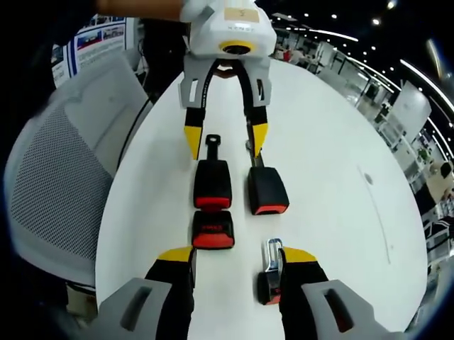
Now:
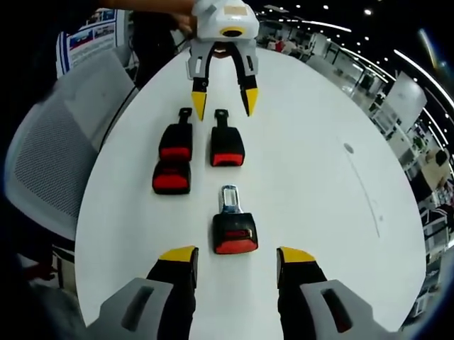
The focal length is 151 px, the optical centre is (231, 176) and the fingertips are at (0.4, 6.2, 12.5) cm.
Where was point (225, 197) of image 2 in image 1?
[269, 252]
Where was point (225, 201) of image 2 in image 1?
[269, 255]
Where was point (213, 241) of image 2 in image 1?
[257, 294]
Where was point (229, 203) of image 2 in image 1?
[273, 259]
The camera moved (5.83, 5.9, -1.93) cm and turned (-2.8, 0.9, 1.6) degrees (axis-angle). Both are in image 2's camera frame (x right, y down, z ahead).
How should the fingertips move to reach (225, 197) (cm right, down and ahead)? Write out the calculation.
In image 1: (269, 252)
Lens distortion: too large to triangulate
Estimated depth ~ 20.3 cm
Right of the camera = (x - centre x) * depth / focal length = (225 - 231) * 20.3 / 151 = -0.8 cm
Down from the camera = (y - centre y) * depth / focal length = (197 - 176) * 20.3 / 151 = 2.8 cm
Offset = (right, down, depth) - fingertips = (-0.8, 2.8, 20.3) - (0.4, 6.2, 12.5) = (-1.2, -3.4, 7.8) cm
Between the fingers? no
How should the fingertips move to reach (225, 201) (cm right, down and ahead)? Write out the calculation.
In image 1: (269, 255)
Lens distortion: too large to triangulate
Estimated depth ~ 19.9 cm
Right of the camera = (x - centre x) * depth / focal length = (225 - 231) * 19.9 / 151 = -0.8 cm
Down from the camera = (y - centre y) * depth / focal length = (201 - 176) * 19.9 / 151 = 3.3 cm
Offset = (right, down, depth) - fingertips = (-0.8, 3.3, 19.9) - (0.4, 6.2, 12.5) = (-1.2, -2.9, 7.4) cm
Between the fingers? no
